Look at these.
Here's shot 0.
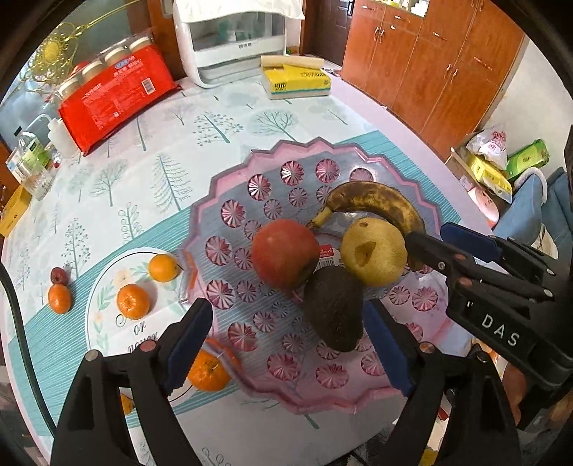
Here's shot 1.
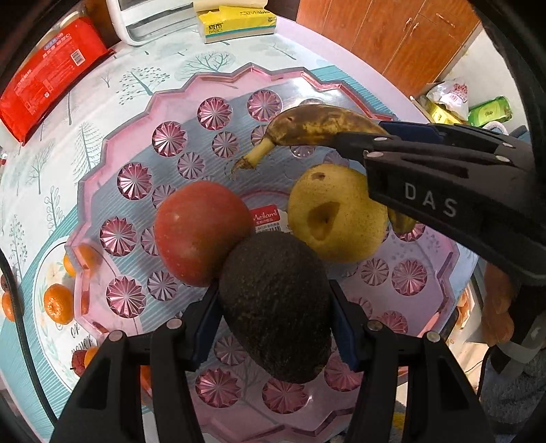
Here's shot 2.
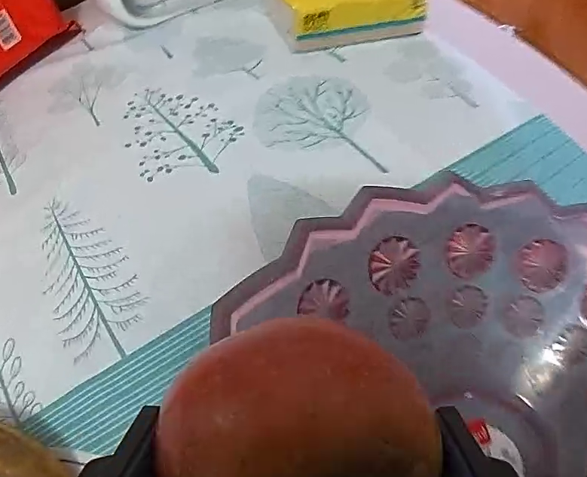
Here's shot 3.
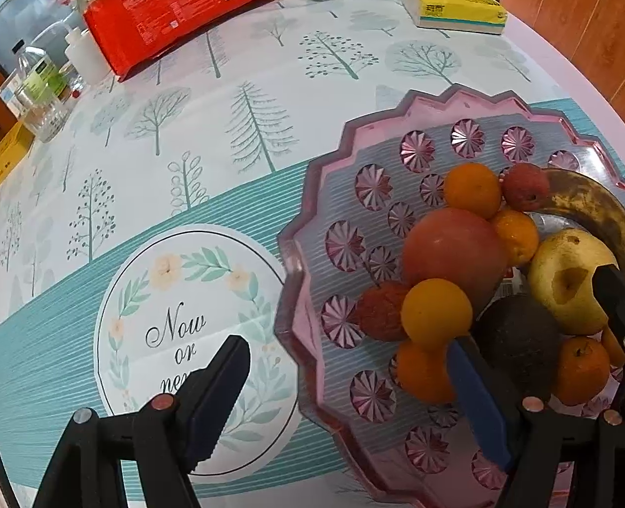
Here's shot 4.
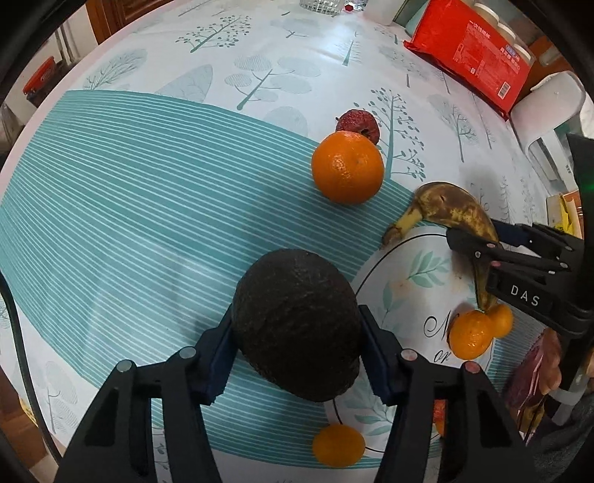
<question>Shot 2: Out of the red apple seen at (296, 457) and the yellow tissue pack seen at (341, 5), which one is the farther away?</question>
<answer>The yellow tissue pack is the more distant one.</answer>
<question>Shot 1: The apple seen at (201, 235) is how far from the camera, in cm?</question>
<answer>10.7 cm.</answer>
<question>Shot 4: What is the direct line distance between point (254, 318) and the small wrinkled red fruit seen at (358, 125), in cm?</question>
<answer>It's about 13.3 cm.</answer>
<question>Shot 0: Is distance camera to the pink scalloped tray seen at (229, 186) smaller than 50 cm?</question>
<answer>yep</answer>
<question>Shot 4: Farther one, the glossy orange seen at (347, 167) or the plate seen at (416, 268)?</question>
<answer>The plate is farther.</answer>
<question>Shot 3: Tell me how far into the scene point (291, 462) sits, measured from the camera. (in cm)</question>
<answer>I'd say 16.9 cm.</answer>
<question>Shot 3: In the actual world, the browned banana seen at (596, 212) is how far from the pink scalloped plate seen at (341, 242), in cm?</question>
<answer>Roughly 17.5 cm.</answer>
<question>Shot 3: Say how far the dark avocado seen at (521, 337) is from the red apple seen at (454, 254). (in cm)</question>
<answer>That's roughly 5.8 cm.</answer>
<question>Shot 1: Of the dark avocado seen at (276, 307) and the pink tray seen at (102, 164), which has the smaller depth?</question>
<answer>I'd say the dark avocado.</answer>
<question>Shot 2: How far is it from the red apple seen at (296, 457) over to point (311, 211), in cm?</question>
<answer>About 23.1 cm, straight-line.</answer>
